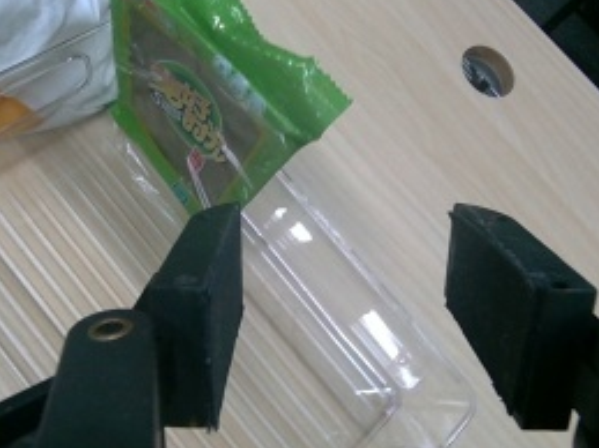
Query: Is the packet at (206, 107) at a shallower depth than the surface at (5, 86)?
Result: yes
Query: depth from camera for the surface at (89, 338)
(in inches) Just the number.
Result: 2.6
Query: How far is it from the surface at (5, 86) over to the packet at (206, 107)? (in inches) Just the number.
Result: 4.4
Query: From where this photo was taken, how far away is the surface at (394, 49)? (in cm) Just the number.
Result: 38.4
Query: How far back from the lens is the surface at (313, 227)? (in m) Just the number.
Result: 0.324
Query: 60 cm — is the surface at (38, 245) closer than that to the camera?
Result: yes
